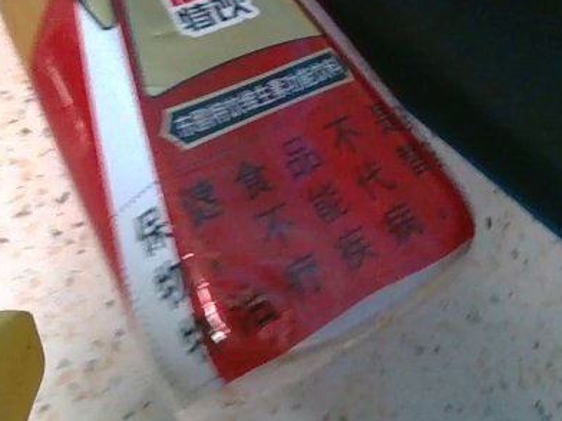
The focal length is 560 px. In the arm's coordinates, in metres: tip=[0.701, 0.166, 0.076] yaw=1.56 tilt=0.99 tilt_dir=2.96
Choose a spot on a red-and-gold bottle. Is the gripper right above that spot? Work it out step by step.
Red-and-gold bottle: at (230, 109)
Spot straight below the gripper: (312, 338)
Gap right in the image ~ -0.017 m
Gap up in the image ~ 0.035 m
Image right, in the arm's axes = (cos(yaw), sin(yaw)) = (cos(1.56), sin(1.56)) = (0.011, 1.000)
Image up, in the arm's axes = (-sin(yaw), cos(yaw)) = (-1.000, 0.011)
Move = gap right * image right + gap up * image up = -0.017 * (0.011, 1.000) + 0.035 * (-1.000, 0.011) = (-0.035, -0.017) m
Target = tip + move = (0.701, 0.166) + (-0.035, -0.017) = (0.666, 0.149) m
Length of the move = sqrt((-0.035)**2 + (-0.017)**2) = 0.039 m
Lined up (within 0.02 m)? 0.039 >= 0.02, so no
